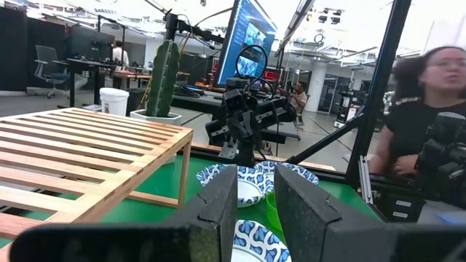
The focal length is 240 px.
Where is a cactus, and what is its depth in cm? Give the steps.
Location: (164, 70)
Opposite edges: (151, 76), (175, 81)
Apparent size = sqrt((175 - 151)**2 + (81 - 76)**2) = 25 px
Physical size ~ 6.6 cm
Depth = focal length * physical size / apparent size = 240 * 6.6 / 25 = 63.4 cm
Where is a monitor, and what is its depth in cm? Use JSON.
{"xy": [251, 30], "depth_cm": 117.6}
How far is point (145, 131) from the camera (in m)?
0.396
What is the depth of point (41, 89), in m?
5.147
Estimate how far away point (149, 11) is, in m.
4.738
